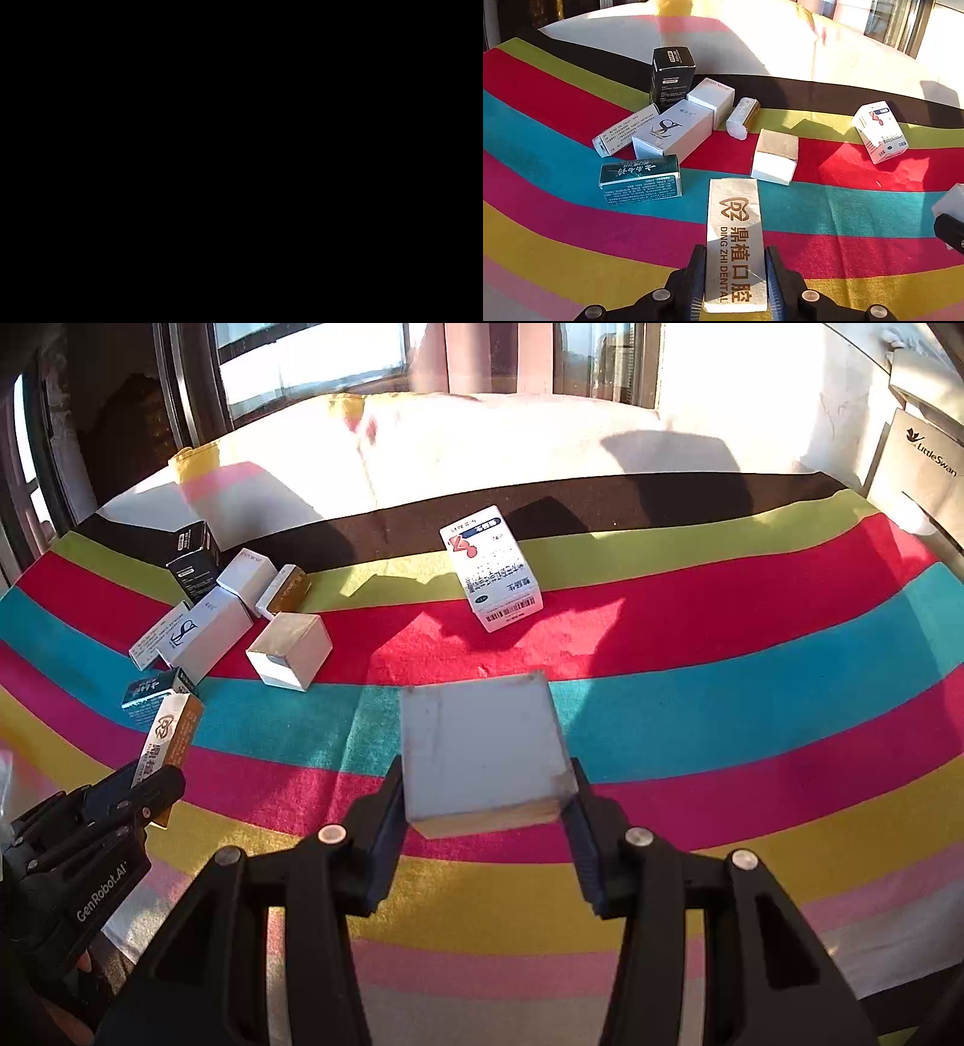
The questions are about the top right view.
What does the long white dental box near (735, 239) measure across? A rough figure will do.
Answer:
3 cm.
The blank cube-like box near (775, 160): how wide? A rough figure will do.
Answer:
4 cm.
distance camera the long white dental box near (735, 239)
A rough figure will do.
Answer:
12 cm.
Any idea how far the upright black box near (672, 75) is from the long white dental box near (735, 239)? A rough figure will do.
Answer:
17 cm.
